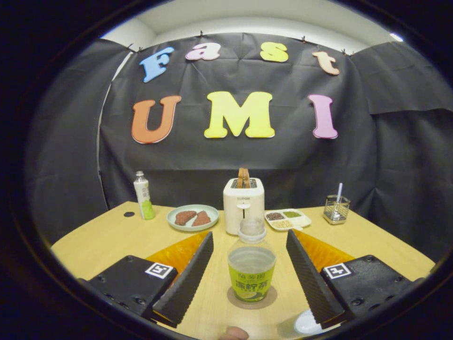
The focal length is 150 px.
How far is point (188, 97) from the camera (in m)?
0.656
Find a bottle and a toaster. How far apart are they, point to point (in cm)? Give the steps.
Bottle: pixel (142, 184), depth ≈ 45.5 cm
Toaster: pixel (242, 199), depth ≈ 42.8 cm
Difference across the image ≈ 37.4 cm
Depth difference = 45.5 - 42.8 = 2.7 cm
Distance = √(difference across the image² + depth difference²) = √(37.4² + 2.7²) = 37.5 cm
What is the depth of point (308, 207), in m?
0.750
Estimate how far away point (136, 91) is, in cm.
59.8
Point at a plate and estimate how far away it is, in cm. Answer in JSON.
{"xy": [194, 207], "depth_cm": 59.3}
